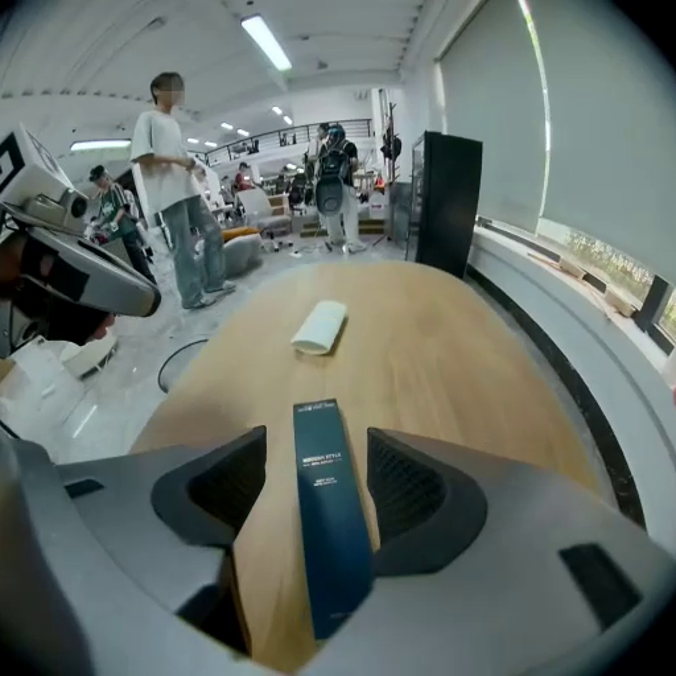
Jaw opening for the small white roll, in centimetres? Roughly is fine.
approx. 5 cm
How far are the white shirt at (177, 186) and the tall black cabinet at (445, 200) from each other, in centimetres? Roughly is fine.
approx. 172 cm
What's the depth to the white shirt, in centimetres? Roughly is fine.
approx. 94 cm
